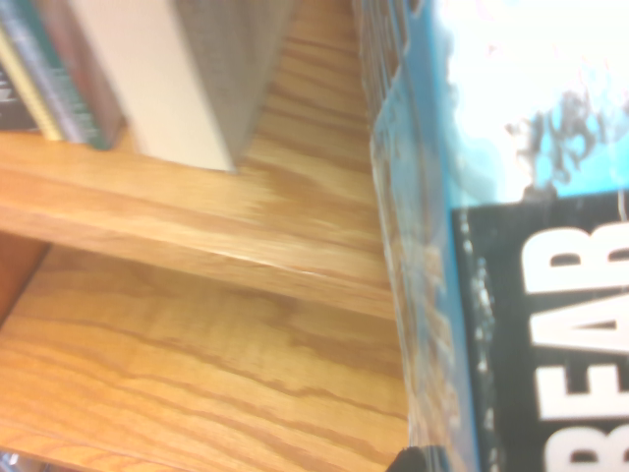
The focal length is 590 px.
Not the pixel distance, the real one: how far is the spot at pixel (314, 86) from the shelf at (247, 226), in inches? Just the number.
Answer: 3.8
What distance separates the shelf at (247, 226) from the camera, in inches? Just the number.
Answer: 9.4
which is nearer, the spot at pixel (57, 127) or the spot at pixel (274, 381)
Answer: spot at pixel (57, 127)
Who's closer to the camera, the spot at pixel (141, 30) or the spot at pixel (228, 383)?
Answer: spot at pixel (141, 30)
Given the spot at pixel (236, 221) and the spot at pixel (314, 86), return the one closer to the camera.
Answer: spot at pixel (236, 221)
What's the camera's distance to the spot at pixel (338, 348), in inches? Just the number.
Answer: 23.1
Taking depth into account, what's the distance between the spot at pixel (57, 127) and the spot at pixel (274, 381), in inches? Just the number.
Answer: 14.6
